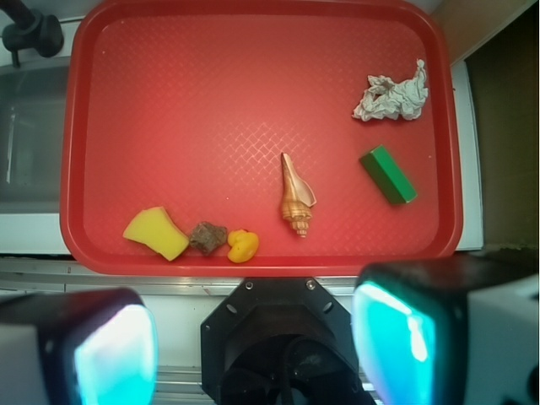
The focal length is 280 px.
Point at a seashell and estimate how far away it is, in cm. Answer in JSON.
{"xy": [296, 198], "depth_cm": 25.9}
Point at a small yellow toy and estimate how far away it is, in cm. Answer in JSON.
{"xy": [243, 245], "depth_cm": 26.3}
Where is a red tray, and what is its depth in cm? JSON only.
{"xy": [254, 100], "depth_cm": 28.8}
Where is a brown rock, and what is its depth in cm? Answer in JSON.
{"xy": [207, 237], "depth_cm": 26.8}
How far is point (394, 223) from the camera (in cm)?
28.3
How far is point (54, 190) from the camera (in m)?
0.284
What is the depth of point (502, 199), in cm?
26.6
